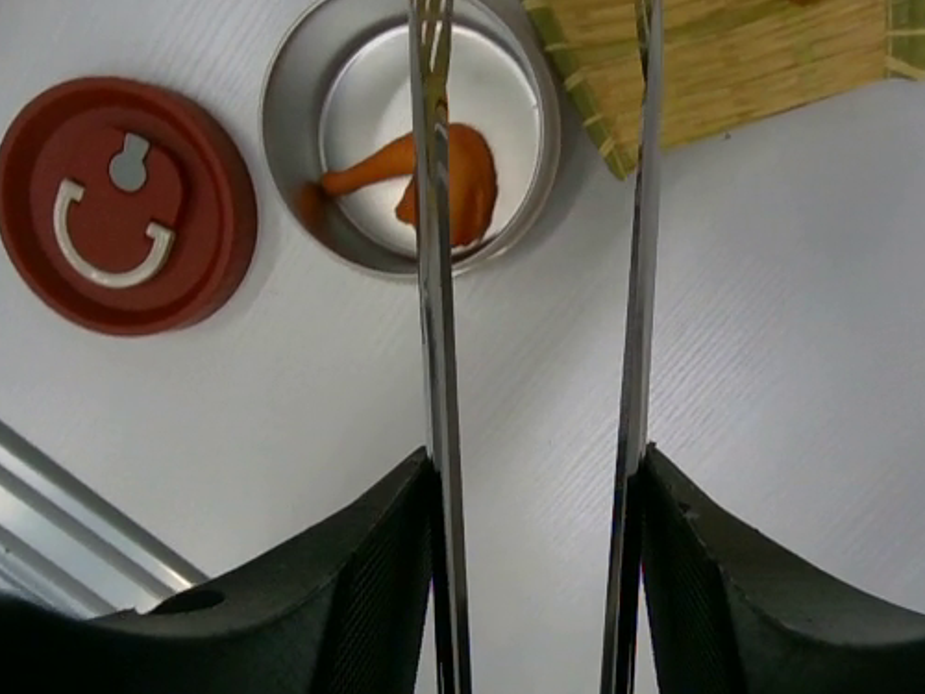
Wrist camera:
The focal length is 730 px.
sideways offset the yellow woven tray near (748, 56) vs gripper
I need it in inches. right by 3.2
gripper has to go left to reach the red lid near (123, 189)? yes
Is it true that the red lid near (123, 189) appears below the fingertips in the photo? no
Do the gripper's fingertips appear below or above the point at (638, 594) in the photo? above
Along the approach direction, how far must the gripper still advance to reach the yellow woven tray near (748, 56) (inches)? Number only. 7.6
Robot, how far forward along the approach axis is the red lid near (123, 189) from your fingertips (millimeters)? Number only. 185
